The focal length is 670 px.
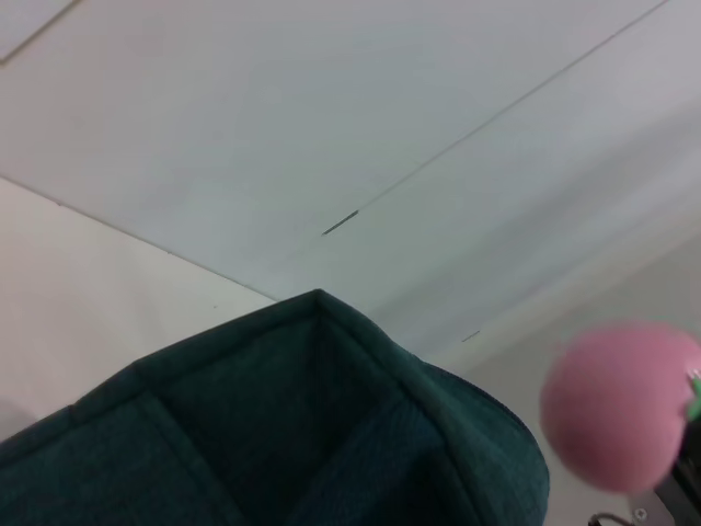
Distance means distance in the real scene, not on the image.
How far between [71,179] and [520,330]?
1208 millimetres

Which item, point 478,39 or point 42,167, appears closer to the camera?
point 42,167

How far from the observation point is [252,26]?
418 mm

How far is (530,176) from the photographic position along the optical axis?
80.0cm

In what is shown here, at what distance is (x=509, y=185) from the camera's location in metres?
0.795

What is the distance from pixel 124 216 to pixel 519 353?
4.099ft

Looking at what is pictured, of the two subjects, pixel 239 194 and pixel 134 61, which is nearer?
pixel 134 61

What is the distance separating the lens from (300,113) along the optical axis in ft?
1.671

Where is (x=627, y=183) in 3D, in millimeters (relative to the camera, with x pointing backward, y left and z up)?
(-977, -412, 120)

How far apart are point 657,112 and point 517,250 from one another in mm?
286

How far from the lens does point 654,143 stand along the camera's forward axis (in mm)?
886

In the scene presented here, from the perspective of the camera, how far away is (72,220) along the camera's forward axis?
0.485 meters

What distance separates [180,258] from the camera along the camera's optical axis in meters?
0.608

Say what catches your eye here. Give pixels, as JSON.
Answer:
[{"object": "peach", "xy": [620, 406]}]

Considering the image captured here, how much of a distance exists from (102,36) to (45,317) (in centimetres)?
16.6

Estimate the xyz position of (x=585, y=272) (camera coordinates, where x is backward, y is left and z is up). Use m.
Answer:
(-1.326, -0.478, -0.013)

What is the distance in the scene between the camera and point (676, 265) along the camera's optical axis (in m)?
1.538

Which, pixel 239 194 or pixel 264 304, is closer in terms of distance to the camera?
pixel 239 194
